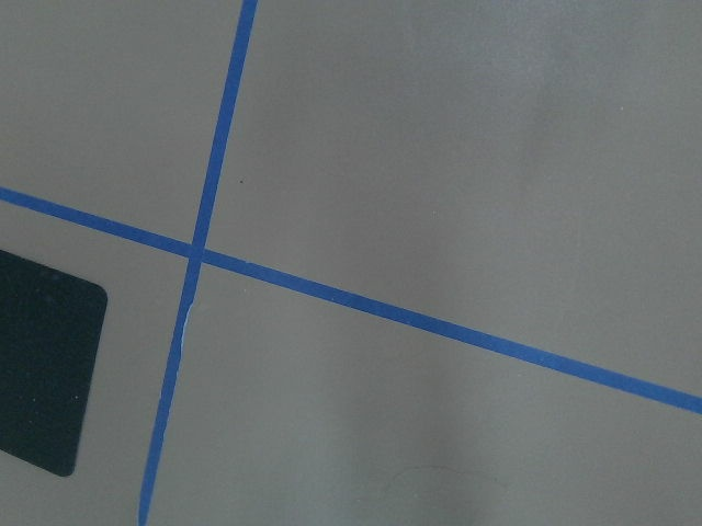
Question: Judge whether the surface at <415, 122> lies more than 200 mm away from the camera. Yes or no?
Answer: Yes

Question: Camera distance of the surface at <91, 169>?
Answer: 362 mm

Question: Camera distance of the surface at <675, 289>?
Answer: 302 mm

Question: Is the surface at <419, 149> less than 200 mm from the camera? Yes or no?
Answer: No

